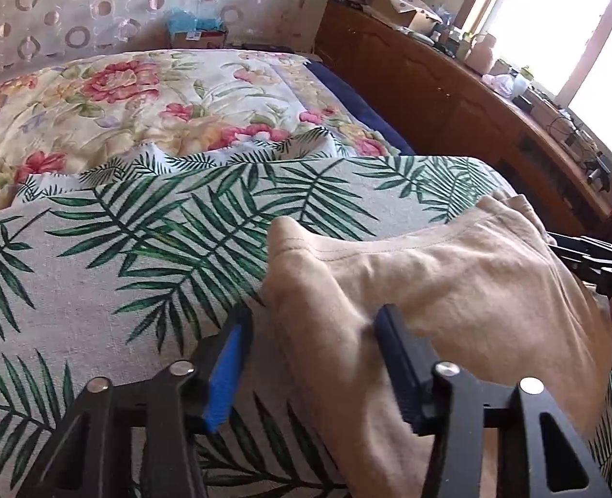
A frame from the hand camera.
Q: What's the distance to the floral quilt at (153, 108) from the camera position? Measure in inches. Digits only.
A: 24.2
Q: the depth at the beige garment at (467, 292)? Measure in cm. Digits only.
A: 13.3
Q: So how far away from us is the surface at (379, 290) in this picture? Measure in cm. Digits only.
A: 13.0
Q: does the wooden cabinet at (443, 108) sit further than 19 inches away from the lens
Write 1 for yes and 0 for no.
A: 1
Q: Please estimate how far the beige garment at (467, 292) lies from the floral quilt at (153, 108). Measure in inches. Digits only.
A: 30.1
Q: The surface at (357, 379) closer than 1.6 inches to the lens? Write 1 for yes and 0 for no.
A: 0
